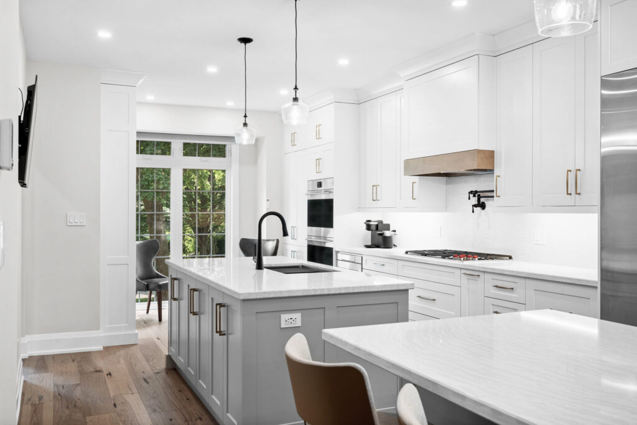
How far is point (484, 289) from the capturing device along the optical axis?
3750mm

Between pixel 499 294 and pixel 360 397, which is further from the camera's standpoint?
pixel 499 294

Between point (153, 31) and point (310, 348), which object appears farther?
point (153, 31)

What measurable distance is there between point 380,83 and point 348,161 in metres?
0.95

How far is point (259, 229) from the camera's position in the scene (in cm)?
332

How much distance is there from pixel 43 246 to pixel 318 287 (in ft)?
10.5

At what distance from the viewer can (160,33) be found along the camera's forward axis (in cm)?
397

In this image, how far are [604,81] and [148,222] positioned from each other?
219 inches

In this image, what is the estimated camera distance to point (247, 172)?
7312 mm

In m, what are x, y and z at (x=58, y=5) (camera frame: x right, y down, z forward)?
(-1.71, -1.37, 3.44)

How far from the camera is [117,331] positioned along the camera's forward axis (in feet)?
16.4

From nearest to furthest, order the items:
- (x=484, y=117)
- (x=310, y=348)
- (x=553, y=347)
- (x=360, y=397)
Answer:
(x=360, y=397), (x=553, y=347), (x=310, y=348), (x=484, y=117)

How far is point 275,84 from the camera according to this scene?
18.1 ft

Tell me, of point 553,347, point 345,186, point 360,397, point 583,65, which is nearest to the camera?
point 360,397

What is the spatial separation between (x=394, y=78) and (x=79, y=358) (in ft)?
12.7

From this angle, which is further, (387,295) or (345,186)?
(345,186)

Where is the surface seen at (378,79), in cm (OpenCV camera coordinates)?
(62, -137, 536)

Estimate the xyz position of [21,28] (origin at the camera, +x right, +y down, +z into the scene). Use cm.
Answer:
(-216, -134, 379)

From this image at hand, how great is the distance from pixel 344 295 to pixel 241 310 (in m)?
0.54

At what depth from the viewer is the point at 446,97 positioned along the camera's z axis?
4.36m

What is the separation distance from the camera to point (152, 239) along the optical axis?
22.1ft

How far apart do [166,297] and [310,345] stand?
4892 millimetres

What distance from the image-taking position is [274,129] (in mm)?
7039
